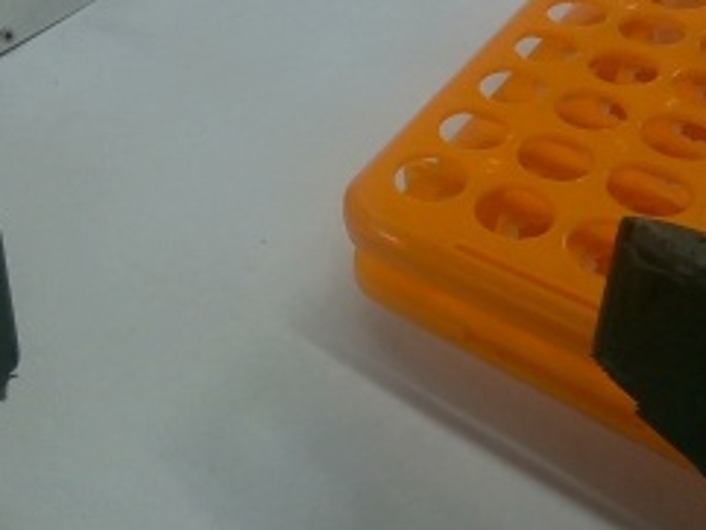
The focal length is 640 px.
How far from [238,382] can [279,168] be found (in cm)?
9.4

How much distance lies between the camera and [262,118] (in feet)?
0.87

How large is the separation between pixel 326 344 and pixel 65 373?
81mm

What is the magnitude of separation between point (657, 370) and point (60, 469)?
0.15 metres

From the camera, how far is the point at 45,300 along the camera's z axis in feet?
0.68

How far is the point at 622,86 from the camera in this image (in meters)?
0.18

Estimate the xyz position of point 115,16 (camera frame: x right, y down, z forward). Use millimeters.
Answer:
(-130, -137, 331)

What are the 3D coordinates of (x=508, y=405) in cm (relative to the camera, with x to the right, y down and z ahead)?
(4.0, 3.7, 17.8)

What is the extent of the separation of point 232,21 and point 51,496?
0.25m

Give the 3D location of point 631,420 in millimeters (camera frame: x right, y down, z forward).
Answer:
(62, 35, 155)

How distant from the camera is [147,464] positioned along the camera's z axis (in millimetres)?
169

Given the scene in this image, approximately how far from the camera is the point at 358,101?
26.9cm

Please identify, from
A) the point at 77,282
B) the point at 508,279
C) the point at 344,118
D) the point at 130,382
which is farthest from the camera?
the point at 344,118

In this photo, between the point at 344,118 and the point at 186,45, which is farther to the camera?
the point at 186,45

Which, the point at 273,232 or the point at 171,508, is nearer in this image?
the point at 171,508

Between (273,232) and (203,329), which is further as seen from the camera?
(273,232)

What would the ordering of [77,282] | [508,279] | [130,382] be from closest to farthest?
[508,279] < [130,382] < [77,282]

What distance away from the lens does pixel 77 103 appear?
0.921 ft

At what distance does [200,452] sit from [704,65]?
0.17m

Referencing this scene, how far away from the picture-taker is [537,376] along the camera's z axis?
0.543 feet

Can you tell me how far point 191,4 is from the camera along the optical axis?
335 mm

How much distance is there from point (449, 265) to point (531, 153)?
4.2 cm

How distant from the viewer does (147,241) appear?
0.729ft
